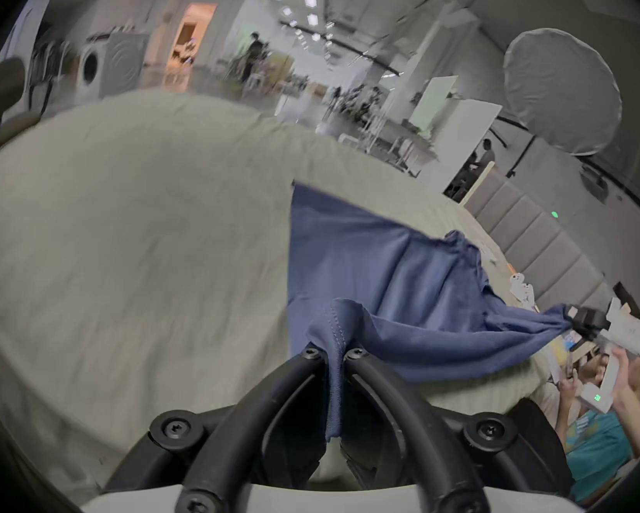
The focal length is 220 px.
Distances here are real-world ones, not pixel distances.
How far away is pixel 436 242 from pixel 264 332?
1.585ft

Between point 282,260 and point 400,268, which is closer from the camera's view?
point 282,260

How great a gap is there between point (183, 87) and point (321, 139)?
3886 mm

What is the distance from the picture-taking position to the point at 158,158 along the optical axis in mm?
313

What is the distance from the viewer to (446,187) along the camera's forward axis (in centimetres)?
257.1

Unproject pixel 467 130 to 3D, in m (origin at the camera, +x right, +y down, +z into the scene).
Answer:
(2.092, -1.773, 2.324)

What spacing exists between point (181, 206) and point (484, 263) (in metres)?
0.898

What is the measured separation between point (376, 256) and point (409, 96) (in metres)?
6.145

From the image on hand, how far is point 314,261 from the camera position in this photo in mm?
299

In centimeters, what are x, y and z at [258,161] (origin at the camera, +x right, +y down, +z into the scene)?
(-14.0, -20.9, 45.2)

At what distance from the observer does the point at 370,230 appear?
1.359ft

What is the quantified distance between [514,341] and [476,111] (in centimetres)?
355.2

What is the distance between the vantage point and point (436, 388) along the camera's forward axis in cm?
21.3

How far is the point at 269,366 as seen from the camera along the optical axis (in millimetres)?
180

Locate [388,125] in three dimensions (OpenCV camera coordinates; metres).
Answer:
(1.057, -2.045, 2.934)

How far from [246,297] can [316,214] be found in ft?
0.693

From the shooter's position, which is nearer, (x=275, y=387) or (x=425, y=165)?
(x=275, y=387)

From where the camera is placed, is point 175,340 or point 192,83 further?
point 192,83

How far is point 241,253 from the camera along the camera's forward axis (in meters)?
0.259

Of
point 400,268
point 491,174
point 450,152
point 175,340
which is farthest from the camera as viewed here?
point 450,152

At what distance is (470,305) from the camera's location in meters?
0.375

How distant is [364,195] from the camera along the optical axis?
1.863 feet

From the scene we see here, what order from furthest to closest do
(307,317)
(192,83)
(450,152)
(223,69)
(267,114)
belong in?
1. (223,69)
2. (192,83)
3. (450,152)
4. (267,114)
5. (307,317)
